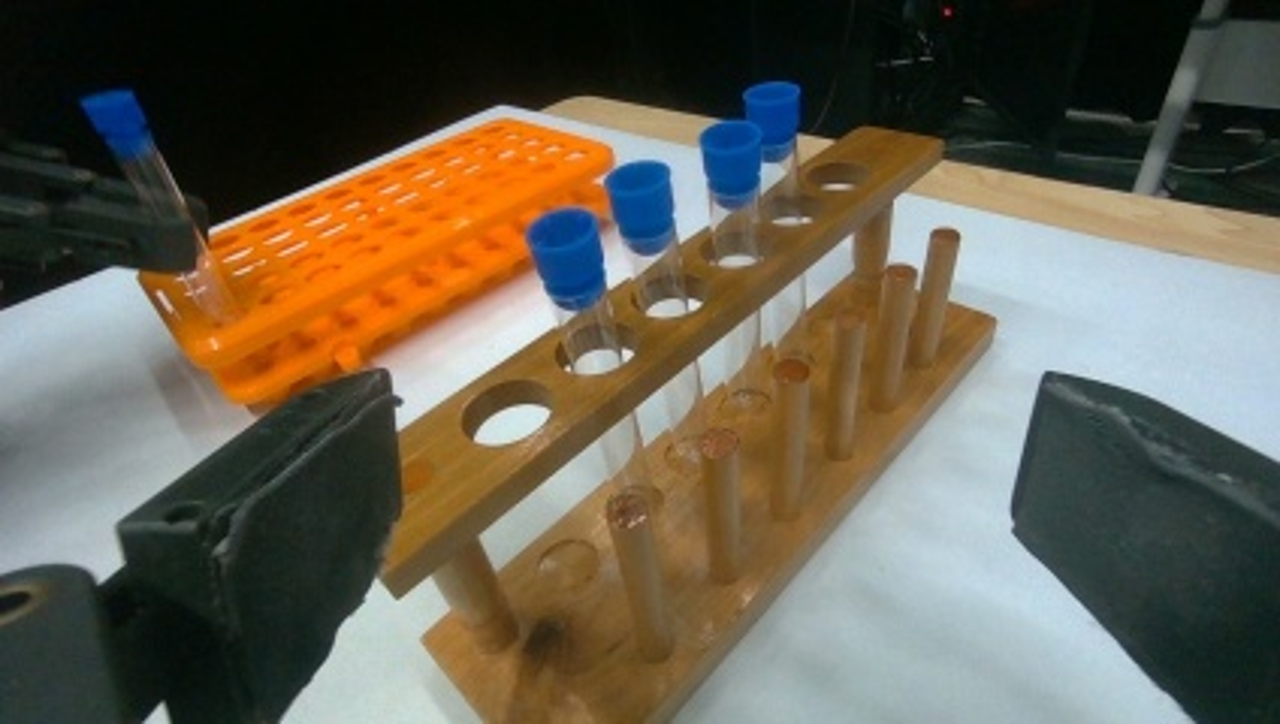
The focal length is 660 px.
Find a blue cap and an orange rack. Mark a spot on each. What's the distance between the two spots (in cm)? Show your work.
Blue cap: at (563, 236), depth ≈ 14.8 cm
Orange rack: at (357, 260), depth ≈ 32.2 cm
Difference in the image plane ≈ 12.3 cm
Depth difference = 32.2 - 14.8 = 17.4 cm
Straight-line distance = √(difference in the image plane² + depth difference²) = √(12.3² + 17.4²) = 21.3 cm
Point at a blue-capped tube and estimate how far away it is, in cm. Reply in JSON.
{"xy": [113, 110], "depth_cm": 22.5}
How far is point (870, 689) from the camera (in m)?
0.178
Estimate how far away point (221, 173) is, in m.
0.966
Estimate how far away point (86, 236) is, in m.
0.243
